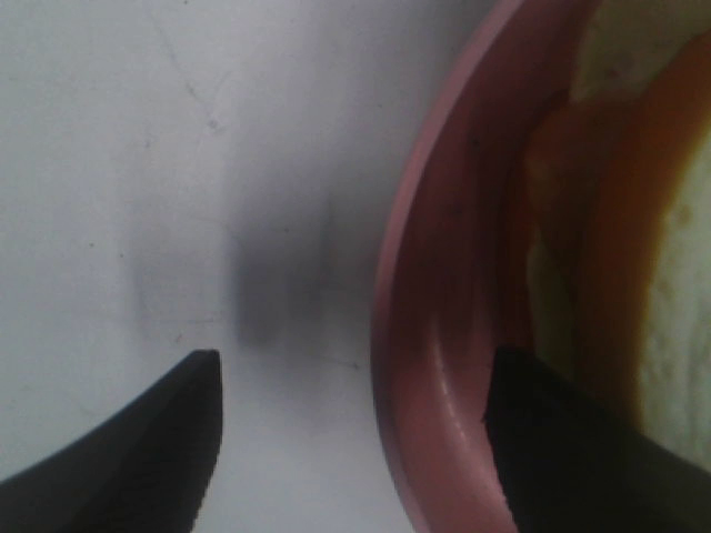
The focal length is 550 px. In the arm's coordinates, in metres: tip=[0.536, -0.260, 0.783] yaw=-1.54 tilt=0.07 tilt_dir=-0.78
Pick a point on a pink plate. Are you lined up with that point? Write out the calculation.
Pink plate: pixel (436, 319)
Where the gripper would land: (348, 329)
Error right in the image ~ 0.021 m
Error up in the image ~ 0.007 m
Image right, in the arm's axes = (cos(yaw), sin(yaw)) = (cos(-1.54), sin(-1.54)) = (0.031, -1.000)
Image up, in the arm's axes = (-sin(yaw), cos(yaw)) = (1.000, 0.031)
Move = error right * image right + error up * image up = 0.021 * (0.031, -1.000) + 0.007 * (1.000, 0.031) = (0.008, -0.021) m
New position = tip + move = (0.536, -0.260) + (0.008, -0.021) = (0.544, -0.281) m
Length of the move = sqrt(0.008**2 + (-0.021)**2) = 0.022 m
Lined up (within 0.02 m)? 0.022 >= 0.02, so no
